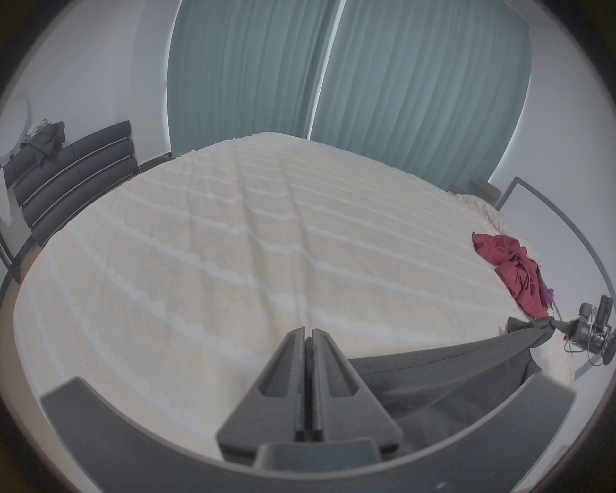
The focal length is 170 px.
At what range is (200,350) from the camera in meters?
0.127

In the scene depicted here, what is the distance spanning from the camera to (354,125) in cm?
113.8

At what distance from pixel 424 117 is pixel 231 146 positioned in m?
1.458

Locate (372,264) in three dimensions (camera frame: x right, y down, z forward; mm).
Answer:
(107, 29, 263)

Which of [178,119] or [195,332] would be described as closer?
[195,332]

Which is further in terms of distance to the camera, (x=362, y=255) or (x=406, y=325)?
(x=362, y=255)

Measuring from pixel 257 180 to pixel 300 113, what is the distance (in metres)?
1.195

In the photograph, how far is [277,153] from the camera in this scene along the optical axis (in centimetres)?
61.2

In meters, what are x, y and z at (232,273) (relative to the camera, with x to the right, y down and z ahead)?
(-0.092, 0.033, 0.197)

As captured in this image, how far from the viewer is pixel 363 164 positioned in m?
0.809

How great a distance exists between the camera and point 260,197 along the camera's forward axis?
341mm

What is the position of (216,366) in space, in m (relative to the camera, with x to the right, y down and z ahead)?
(-0.082, 0.110, 0.121)

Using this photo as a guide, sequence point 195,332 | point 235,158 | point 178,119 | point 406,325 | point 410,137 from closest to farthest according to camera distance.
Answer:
1. point 195,332
2. point 406,325
3. point 235,158
4. point 410,137
5. point 178,119

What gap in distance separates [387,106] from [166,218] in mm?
1556

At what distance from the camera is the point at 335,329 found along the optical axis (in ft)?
0.571

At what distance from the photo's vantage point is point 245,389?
0.112 meters

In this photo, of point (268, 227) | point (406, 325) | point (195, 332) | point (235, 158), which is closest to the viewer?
point (195, 332)

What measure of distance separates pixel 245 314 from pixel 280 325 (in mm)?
39

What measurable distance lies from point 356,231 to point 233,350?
11.06 inches

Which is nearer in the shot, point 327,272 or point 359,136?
point 327,272

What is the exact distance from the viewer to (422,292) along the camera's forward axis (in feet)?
0.786

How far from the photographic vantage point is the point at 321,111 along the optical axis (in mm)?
1106

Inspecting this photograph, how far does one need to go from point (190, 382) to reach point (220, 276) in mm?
122
